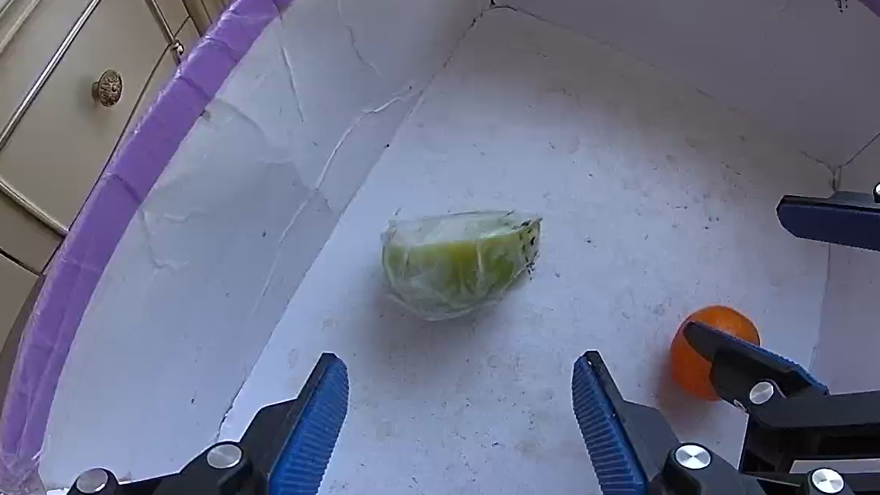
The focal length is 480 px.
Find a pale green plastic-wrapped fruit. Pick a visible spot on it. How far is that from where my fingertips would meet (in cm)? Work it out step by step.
Where the fingertips would meet: pixel (463, 371), depth ≈ 13.1 cm
Pale green plastic-wrapped fruit: pixel (445, 265), depth ≈ 15.3 cm
Ahead = object depth − fingertip depth = 15.3 − 13.1 = 2.2 cm
Right of the fingertips ≈ -0.6 cm
Down from the fingertips ≈ -2.9 cm
Straight-line distance = √(ahead² + right² + down²) = √(2.2² + (-0.6)² + (-2.9)²) = 3.7 cm
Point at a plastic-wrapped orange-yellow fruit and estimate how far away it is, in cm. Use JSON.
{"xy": [690, 369], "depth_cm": 17.2}
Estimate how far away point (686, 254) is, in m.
0.208
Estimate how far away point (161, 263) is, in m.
0.113
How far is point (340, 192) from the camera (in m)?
0.202
